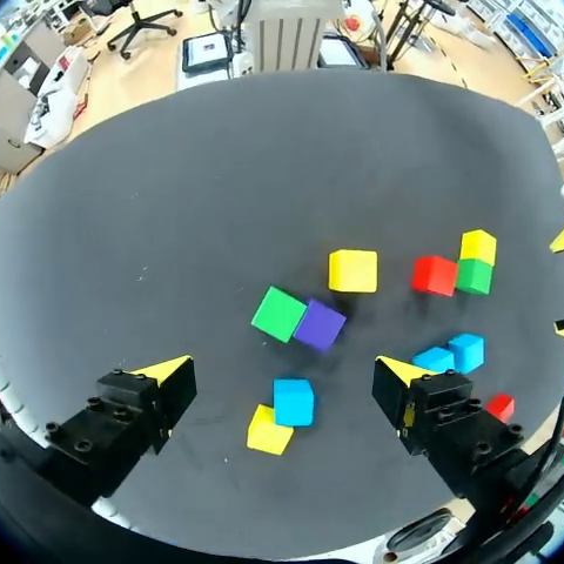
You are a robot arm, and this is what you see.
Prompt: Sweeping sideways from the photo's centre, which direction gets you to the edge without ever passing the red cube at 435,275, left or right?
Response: left

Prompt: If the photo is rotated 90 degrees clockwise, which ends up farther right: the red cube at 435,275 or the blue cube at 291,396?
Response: the red cube

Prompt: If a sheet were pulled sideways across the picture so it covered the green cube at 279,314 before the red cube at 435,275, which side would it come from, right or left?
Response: left

